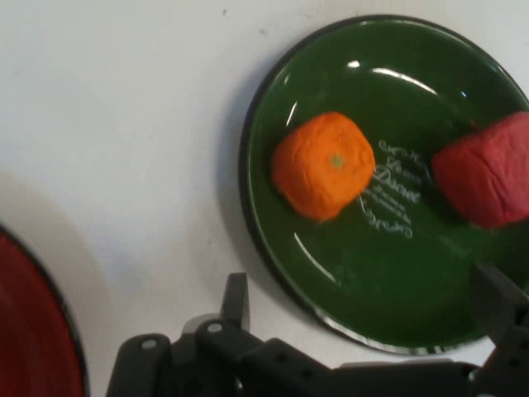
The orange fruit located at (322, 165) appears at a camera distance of thirty centimetres.
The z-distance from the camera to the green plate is thirty-three centimetres.
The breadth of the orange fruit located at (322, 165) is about six centimetres.
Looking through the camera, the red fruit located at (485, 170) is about thirty-one centimetres away.
